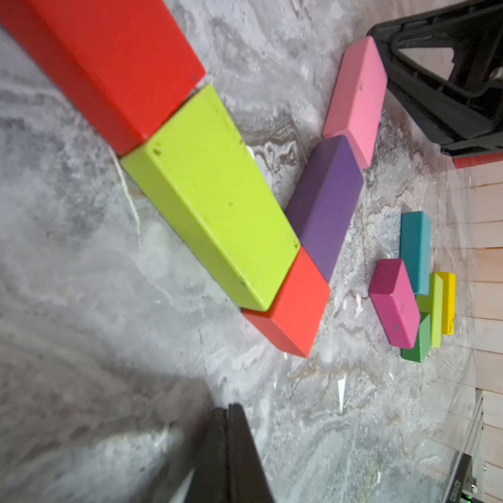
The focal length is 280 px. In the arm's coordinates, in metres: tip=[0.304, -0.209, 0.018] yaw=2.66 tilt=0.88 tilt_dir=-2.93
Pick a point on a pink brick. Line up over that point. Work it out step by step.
Pink brick: pixel (390, 285)
Where the gripper would land: (220, 412)
Offset right in the image ≈ 0.129 m
Offset up in the image ≈ 0.037 m
Image right, in the arm's axes = (cos(yaw), sin(yaw)) = (cos(2.66), sin(2.66)) = (-0.886, 0.463)
Image up, in the arm's axes = (-sin(yaw), cos(yaw)) = (-0.463, -0.886)
Move = offset right * image right + offset up * image up = 0.129 * (-0.886, 0.463) + 0.037 * (-0.463, -0.886) = (-0.131, 0.027) m
New position = tip + move = (0.304, -0.209) + (-0.131, 0.027) = (0.173, -0.182) m
Distance to move = sqrt((-0.131)^2 + 0.027^2) = 0.134 m
Already lined up (within 0.02 m)? 0.134 >= 0.02, so no
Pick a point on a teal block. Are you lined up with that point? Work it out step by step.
Teal block: pixel (415, 222)
Where the gripper would land: (220, 412)
Offset right in the image ≈ 0.188 m
Offset up in the image ≈ 0.080 m
Image right, in the arm's axes = (cos(yaw), sin(yaw)) = (cos(2.66), sin(2.66)) = (-0.886, 0.463)
Image up, in the arm's axes = (-sin(yaw), cos(yaw)) = (-0.463, -0.886)
Move = offset right * image right + offset up * image up = 0.188 * (-0.886, 0.463) + 0.080 * (-0.463, -0.886) = (-0.204, 0.016) m
New position = tip + move = (0.304, -0.209) + (-0.204, 0.016) = (0.100, -0.193) m
Distance to move = sqrt((-0.204)^2 + 0.016^2) = 0.205 m
Lined up (within 0.02 m)? 0.205 >= 0.02, so no
